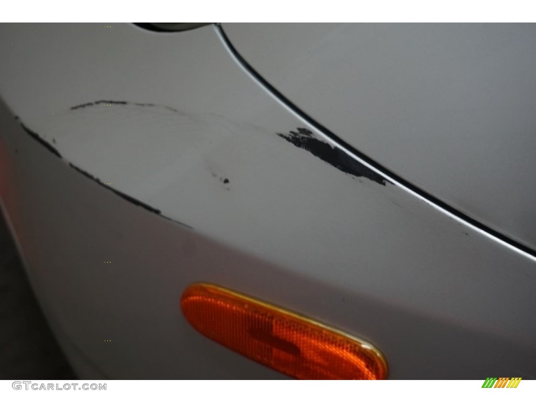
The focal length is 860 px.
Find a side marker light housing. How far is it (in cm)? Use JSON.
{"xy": [278, 336], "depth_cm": 46.0}
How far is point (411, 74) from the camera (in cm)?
41.1
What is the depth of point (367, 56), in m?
0.417
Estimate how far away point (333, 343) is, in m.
0.449
